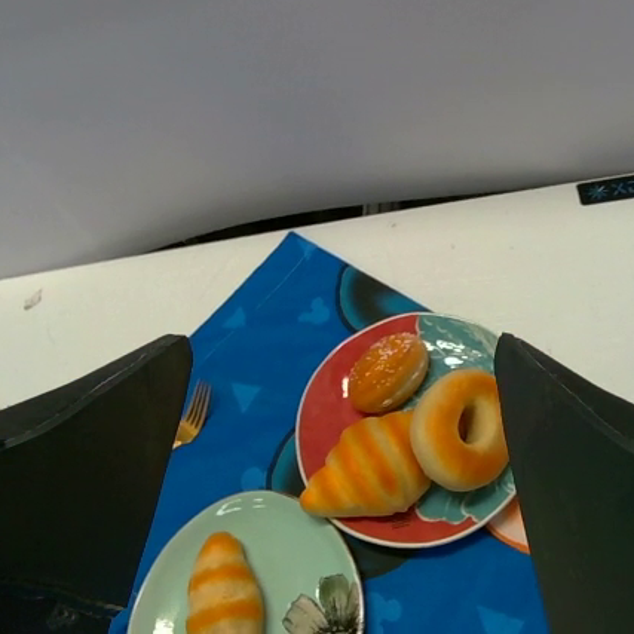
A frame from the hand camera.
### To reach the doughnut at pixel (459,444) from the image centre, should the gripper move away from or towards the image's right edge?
towards

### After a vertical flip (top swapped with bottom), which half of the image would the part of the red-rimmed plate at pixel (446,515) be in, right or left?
right

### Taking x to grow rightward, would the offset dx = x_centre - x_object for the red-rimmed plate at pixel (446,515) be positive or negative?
negative

